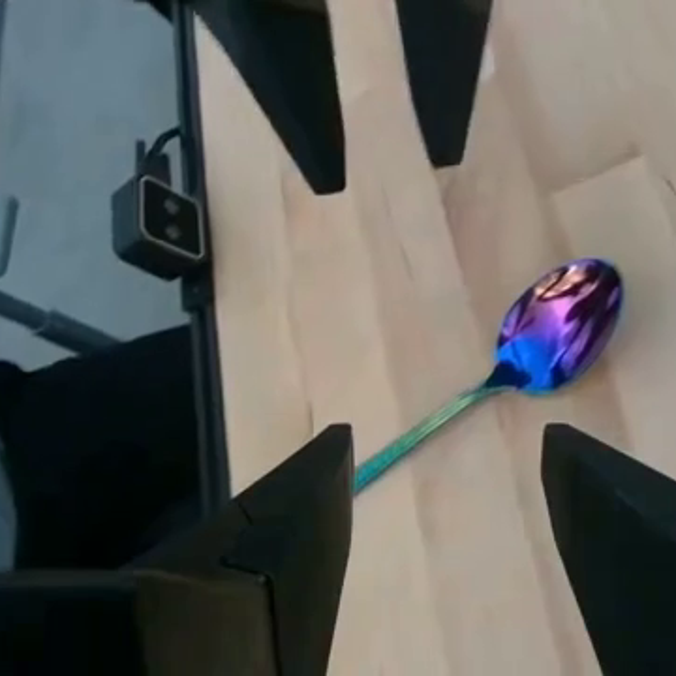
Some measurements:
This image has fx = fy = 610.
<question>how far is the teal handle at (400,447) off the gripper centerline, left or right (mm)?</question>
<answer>left: 10 mm</answer>
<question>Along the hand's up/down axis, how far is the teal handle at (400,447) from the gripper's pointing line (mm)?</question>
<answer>down: 87 mm</answer>
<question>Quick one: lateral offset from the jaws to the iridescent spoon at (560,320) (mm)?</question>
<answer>right: 51 mm</answer>
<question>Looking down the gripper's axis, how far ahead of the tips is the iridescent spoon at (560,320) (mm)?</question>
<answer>126 mm</answer>
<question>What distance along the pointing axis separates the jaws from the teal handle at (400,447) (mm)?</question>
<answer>147 mm</answer>
